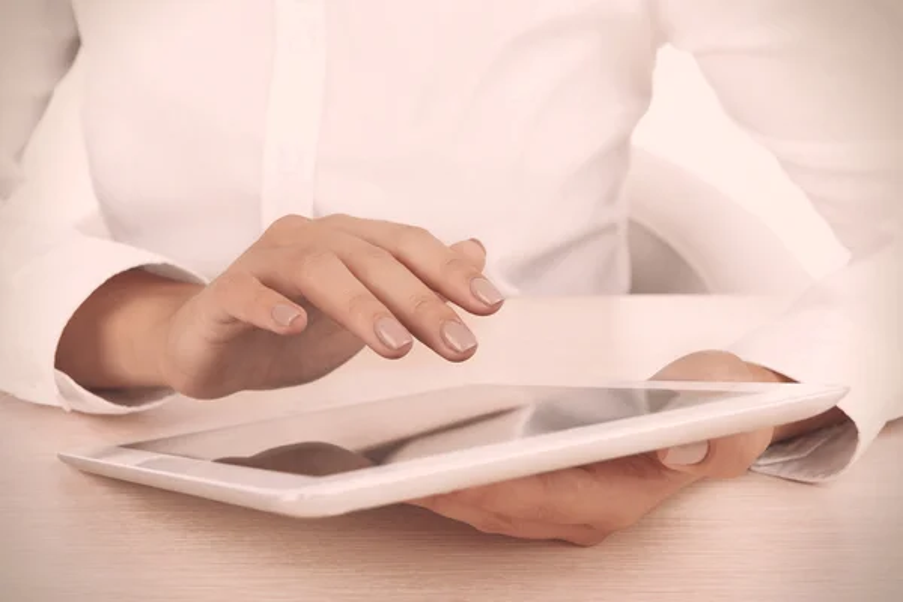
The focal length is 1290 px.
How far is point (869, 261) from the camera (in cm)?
74.9
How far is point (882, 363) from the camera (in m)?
0.713
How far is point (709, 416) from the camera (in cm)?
44.5
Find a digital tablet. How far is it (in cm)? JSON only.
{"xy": [446, 443], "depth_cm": 44.9}
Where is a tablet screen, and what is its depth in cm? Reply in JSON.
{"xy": [426, 425], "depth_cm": 50.2}
